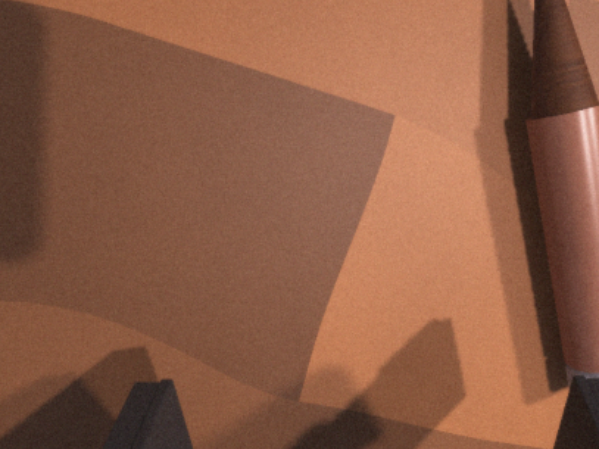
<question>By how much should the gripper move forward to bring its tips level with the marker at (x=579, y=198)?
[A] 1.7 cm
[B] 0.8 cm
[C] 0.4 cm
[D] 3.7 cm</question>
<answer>[D] 3.7 cm</answer>
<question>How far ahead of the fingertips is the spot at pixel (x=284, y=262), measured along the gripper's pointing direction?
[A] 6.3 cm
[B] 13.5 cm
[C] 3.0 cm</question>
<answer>[C] 3.0 cm</answer>
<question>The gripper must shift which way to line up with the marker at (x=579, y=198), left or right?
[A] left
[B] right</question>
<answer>[B] right</answer>
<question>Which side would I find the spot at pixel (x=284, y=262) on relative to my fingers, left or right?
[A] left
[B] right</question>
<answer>[A] left</answer>
